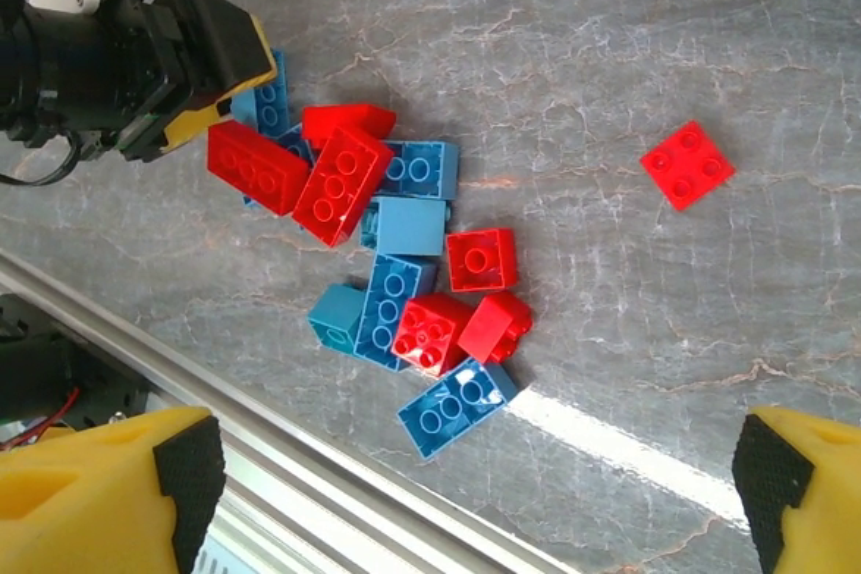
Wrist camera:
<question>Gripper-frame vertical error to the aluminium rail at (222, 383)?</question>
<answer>0.218 m down</answer>
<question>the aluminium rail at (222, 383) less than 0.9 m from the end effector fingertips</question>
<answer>yes</answer>
